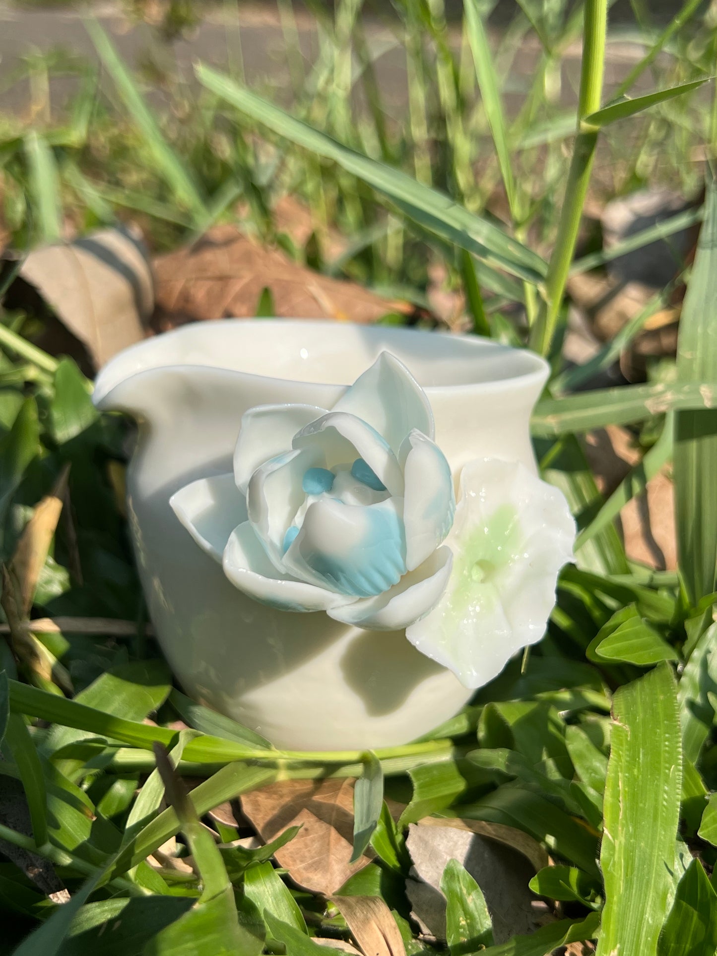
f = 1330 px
The distance from the camera to the white petal at x=498, y=570 is 0.229 metres.
Between the fallen leaf at x=244, y=281 and the white ceramic pitcher, the lens is nearest to the white ceramic pitcher.
Of the green leaf at x=388, y=183 and pixel x=480, y=650, the one in front from the camera's view is pixel x=480, y=650.
The porcelain flower sculpture lies at roughly 0.211 metres from the camera.
Pixel x=277, y=342 has a depth from the camera of 0.283 metres.
